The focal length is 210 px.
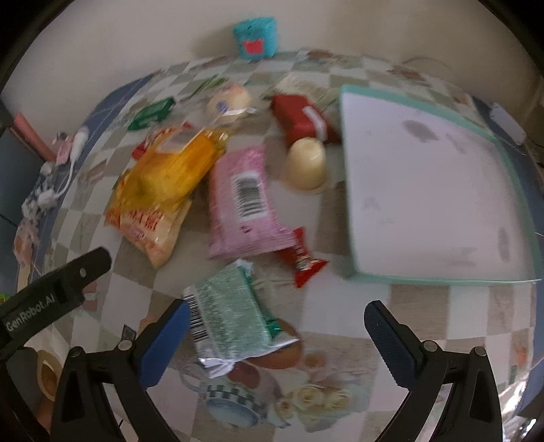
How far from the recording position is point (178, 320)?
87 mm

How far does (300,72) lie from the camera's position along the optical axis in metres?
0.27

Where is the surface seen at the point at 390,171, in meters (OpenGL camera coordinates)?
(0.116, 0.068, -0.180)

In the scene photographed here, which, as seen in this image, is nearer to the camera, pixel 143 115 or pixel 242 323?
pixel 242 323

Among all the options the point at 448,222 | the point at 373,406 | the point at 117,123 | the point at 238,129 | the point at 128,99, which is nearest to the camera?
the point at 373,406

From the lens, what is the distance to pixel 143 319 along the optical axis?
0.15 metres

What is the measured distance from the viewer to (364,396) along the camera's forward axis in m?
0.12

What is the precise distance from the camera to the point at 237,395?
12.6cm

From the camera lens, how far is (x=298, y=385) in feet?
0.42

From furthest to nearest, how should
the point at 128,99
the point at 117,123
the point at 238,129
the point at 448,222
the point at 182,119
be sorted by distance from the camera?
the point at 128,99 > the point at 117,123 > the point at 182,119 > the point at 238,129 > the point at 448,222

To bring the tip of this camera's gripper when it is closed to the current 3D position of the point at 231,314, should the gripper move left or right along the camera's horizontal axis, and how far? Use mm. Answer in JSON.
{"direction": "left", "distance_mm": 29}

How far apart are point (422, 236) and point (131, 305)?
0.915ft

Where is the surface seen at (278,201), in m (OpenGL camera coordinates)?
(0.002, 0.033, -0.183)

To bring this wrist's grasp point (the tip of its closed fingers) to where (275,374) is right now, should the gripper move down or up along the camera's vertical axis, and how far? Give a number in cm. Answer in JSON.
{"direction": "down", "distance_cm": 6.3}

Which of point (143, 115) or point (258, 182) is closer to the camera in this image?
point (258, 182)

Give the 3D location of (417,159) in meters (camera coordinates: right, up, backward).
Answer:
(0.160, 0.090, -0.183)

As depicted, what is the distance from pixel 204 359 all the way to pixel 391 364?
0.11 meters

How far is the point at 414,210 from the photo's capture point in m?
0.16

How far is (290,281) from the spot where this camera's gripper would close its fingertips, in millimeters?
30

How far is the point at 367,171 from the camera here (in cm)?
18.2

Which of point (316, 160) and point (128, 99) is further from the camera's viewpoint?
point (128, 99)

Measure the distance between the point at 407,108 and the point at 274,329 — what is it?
306mm

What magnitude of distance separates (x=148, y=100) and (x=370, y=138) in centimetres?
43.2

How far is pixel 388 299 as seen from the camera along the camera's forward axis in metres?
0.14

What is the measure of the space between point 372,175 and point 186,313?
0.19 m

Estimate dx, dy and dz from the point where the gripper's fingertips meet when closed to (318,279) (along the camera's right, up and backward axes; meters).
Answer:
(0.031, 0.006, -0.026)

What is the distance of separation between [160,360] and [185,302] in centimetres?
3.4
